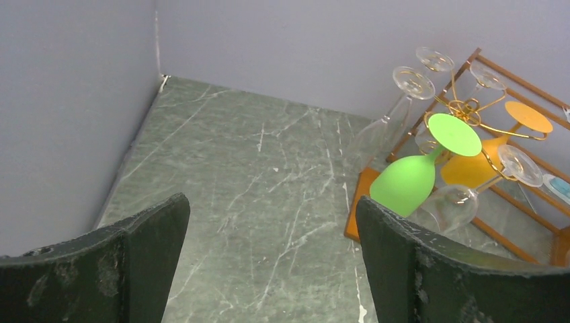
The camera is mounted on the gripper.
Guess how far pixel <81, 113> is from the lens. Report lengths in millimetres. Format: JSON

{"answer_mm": 448}

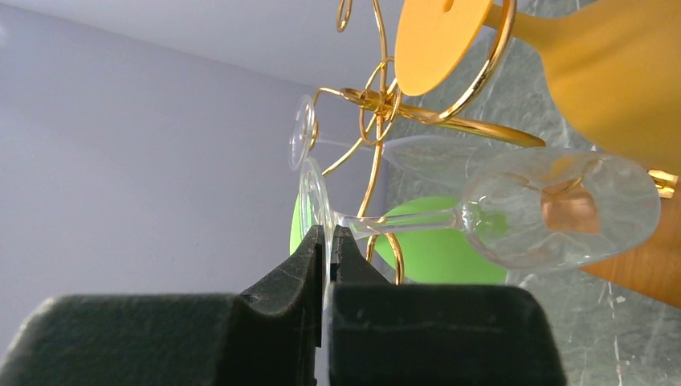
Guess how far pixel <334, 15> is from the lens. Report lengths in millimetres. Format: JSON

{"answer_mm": 643}

